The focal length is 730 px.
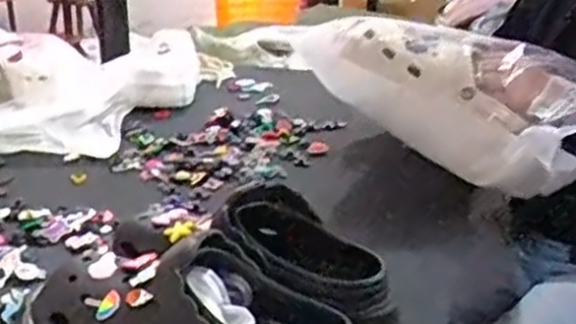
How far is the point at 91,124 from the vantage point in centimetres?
109.6

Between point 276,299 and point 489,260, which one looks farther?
point 489,260

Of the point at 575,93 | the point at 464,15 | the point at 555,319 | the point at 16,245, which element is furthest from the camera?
the point at 464,15

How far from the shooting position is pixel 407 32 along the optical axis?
0.90m

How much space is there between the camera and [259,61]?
1.56m

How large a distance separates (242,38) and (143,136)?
60.1 cm

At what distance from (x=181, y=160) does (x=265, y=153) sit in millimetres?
121

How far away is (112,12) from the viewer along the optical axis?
4.391ft

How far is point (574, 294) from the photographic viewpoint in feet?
3.30

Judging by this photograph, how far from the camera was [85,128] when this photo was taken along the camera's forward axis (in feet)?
3.55

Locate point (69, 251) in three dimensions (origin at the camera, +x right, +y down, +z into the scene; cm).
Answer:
(-23.2, 9.5, 76.1)

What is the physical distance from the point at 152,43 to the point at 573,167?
0.72 m

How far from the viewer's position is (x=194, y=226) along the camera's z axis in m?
0.63

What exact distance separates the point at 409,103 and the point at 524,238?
33.6cm

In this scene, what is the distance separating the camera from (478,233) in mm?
1096

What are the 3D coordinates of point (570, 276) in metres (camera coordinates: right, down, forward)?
(0.394, 0.160, 1.038)

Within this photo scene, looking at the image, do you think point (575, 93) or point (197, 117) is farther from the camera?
point (197, 117)

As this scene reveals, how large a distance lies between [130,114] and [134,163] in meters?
0.22

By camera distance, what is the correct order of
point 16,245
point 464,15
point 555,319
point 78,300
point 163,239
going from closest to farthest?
1. point 78,300
2. point 163,239
3. point 16,245
4. point 555,319
5. point 464,15

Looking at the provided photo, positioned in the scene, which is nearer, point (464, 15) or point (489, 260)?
point (489, 260)

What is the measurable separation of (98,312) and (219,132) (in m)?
0.60

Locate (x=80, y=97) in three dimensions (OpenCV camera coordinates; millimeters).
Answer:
(-333, -103, 1158)

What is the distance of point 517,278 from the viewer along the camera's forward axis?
3.723ft
